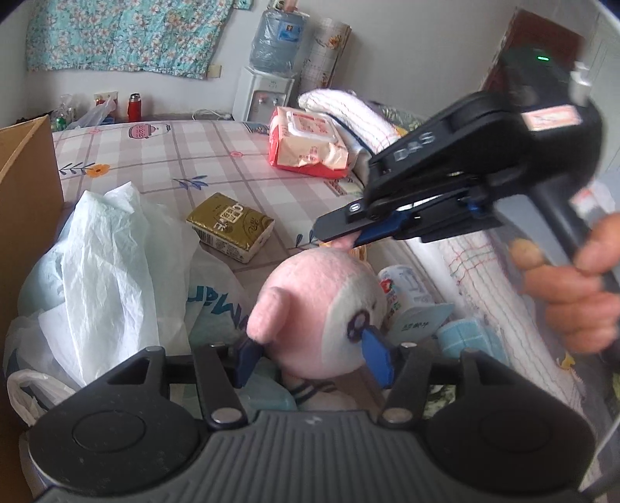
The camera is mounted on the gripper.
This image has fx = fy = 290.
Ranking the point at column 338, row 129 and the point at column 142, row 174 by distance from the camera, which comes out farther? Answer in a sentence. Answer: Looking at the point at column 338, row 129 and the point at column 142, row 174, the one further back is the point at column 338, row 129.
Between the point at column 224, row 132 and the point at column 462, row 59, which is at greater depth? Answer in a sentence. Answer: Comparing the point at column 224, row 132 with the point at column 462, row 59, the object at greater depth is the point at column 462, row 59.
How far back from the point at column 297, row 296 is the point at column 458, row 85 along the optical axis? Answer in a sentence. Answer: Behind the point at column 297, row 296, at a greater camera distance, sits the point at column 458, row 85, by 188.8cm.
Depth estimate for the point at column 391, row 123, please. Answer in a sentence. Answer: From the lens, the point at column 391, row 123 is about 48.6cm away.
